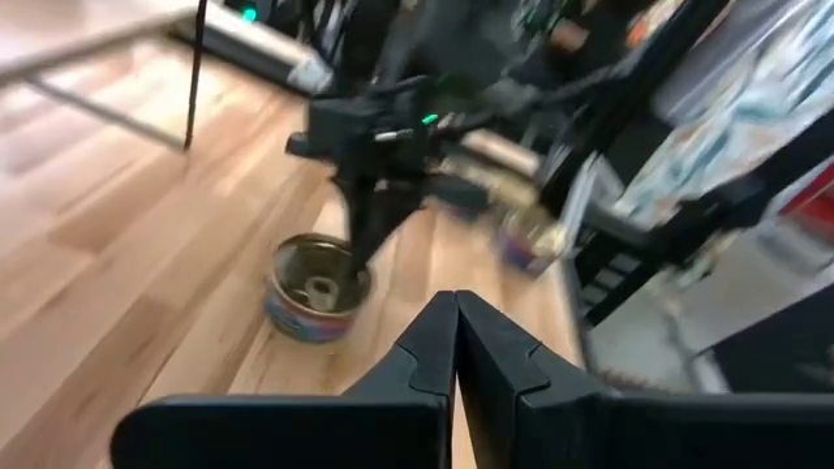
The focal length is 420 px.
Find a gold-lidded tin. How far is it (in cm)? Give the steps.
Position in the image: (317, 297)
Opposite edges: (310, 342), (328, 235)
Span in the image = √((328 − 310)² + (342 − 235)²) = 109 px
Real span ≈ 8.7 cm
Distance from the camera = focal length × real span ÷ span in the image = 420 × 8.7 ÷ 109 = 33.5 cm
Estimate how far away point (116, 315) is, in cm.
29.1
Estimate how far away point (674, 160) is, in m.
2.858
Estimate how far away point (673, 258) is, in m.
0.721
